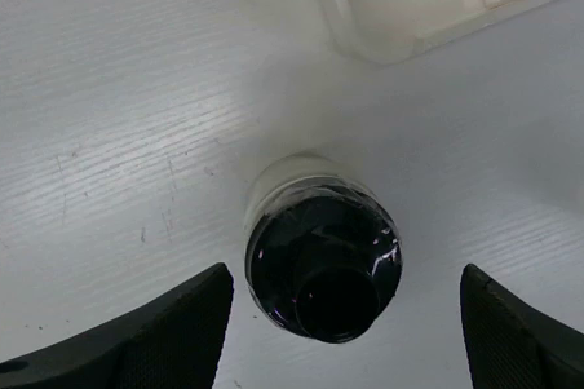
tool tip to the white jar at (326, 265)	0.8 centimetres
